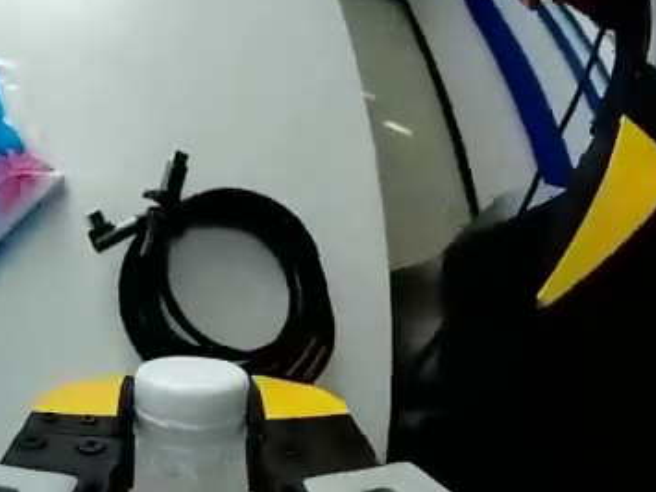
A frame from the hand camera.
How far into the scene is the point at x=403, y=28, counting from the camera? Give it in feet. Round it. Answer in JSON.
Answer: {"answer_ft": 5}
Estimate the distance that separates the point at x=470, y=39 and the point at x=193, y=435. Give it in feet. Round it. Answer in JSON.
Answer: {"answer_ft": 6}
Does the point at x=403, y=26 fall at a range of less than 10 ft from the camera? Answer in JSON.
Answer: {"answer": true}
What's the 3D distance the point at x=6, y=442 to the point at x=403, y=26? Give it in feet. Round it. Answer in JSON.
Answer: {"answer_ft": 7}
